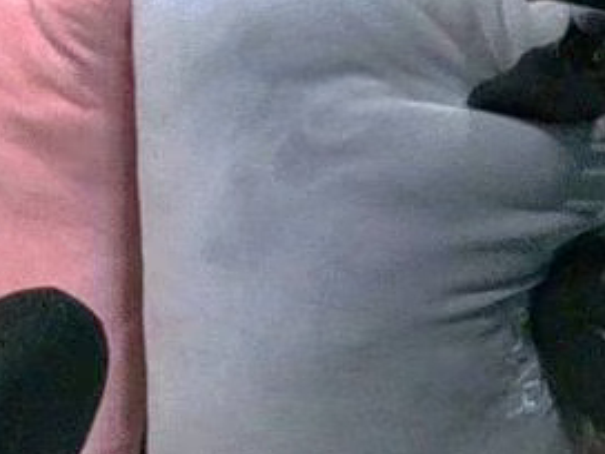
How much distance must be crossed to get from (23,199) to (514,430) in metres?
0.29

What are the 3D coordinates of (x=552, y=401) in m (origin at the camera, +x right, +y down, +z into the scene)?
(0.115, 0.080, 0.416)

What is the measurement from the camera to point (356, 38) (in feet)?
1.20

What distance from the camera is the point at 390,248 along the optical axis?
14.64 inches

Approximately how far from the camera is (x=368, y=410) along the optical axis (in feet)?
1.32

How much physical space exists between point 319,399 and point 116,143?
17.5 centimetres

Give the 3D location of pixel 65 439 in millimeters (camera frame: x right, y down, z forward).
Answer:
(-23, 21, 88)

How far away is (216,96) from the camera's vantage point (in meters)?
0.40

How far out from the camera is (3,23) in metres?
0.46

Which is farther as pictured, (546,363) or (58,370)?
(546,363)

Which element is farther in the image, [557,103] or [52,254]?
[52,254]

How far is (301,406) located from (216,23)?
6.80 inches

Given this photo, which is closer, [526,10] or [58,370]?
[58,370]

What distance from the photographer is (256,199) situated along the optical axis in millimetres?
390

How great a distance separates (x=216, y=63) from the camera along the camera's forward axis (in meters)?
0.40

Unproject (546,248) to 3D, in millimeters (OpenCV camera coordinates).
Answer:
(101, 9, 380)

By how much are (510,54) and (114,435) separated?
35.4cm

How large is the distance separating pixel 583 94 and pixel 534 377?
14.2cm

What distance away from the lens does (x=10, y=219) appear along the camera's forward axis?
51.0 cm

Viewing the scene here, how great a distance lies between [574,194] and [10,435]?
0.32 meters

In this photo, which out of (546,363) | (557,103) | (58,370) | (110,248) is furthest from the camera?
(110,248)

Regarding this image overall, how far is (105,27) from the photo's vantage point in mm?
440

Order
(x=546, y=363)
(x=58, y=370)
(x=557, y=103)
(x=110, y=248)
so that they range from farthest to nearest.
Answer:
1. (x=110, y=248)
2. (x=546, y=363)
3. (x=557, y=103)
4. (x=58, y=370)
